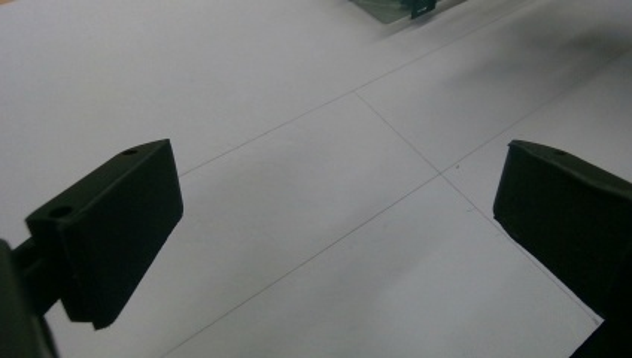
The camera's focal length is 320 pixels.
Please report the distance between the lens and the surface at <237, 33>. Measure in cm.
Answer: Approximately 29.1 centimeters.
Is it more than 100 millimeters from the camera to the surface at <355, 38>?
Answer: yes
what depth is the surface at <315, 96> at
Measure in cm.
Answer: I'd say 24.7 centimeters.
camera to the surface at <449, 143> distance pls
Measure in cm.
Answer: It's about 22.1 centimeters away.
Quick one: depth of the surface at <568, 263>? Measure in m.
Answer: 0.072 meters from the camera.
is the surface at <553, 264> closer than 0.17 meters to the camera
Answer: yes
